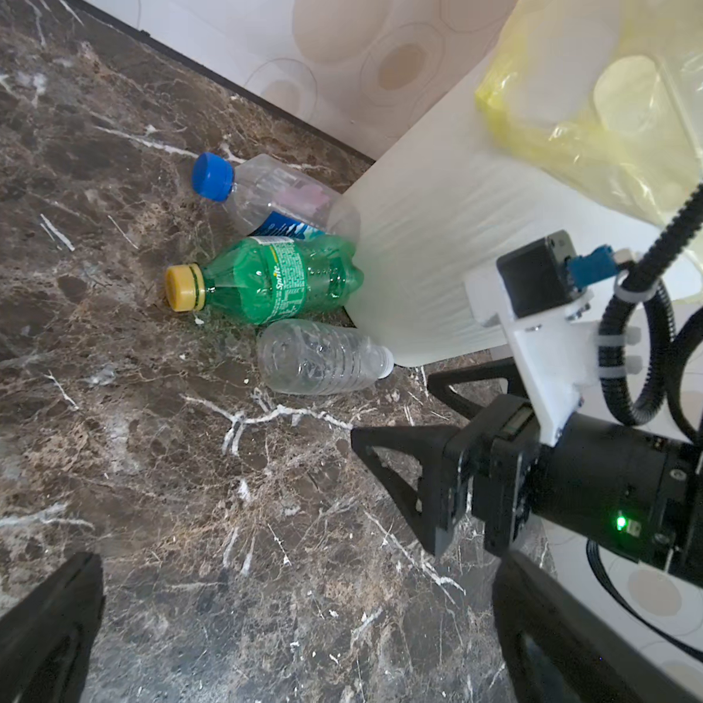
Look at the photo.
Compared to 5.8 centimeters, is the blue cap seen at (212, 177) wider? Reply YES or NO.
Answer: NO
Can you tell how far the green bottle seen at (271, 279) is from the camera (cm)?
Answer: about 28.6 centimeters
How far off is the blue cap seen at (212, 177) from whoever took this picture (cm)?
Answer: about 30.0 centimeters
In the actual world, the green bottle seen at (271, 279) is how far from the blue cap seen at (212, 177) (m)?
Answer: about 0.089 meters
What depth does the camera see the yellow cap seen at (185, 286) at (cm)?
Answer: about 26.7 centimeters
